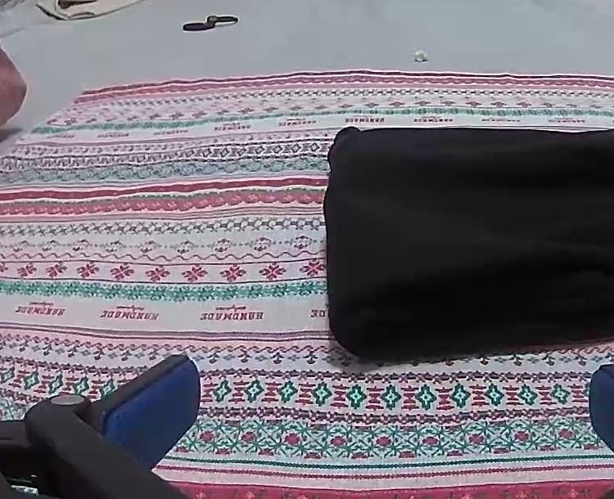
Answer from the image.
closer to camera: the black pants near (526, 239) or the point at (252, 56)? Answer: Looks like the black pants near (526, 239).
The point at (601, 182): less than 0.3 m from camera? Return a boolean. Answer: False
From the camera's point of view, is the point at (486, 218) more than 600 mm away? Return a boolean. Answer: False
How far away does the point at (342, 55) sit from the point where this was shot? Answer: Roughly 78.6 cm from the viewpoint.
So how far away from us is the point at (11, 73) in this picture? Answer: Roughly 60.8 cm from the viewpoint.
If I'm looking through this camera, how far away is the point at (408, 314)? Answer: 30.6 cm.
